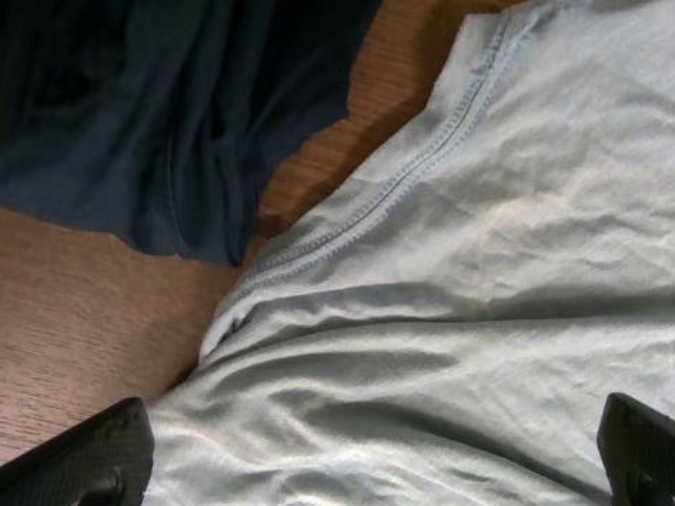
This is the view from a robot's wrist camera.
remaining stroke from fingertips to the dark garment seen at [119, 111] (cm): 7.5
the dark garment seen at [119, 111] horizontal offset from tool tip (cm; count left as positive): +7.9
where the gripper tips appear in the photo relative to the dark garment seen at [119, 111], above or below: below
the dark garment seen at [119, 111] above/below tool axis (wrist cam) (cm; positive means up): +5.0
